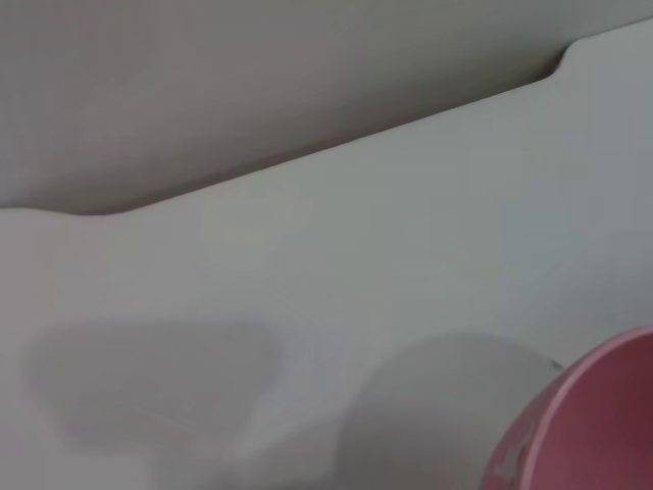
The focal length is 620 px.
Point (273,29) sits 29.9 centimetres from the camera.
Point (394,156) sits 37.1 centimetres from the camera.
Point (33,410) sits 25.9 centimetres from the camera.
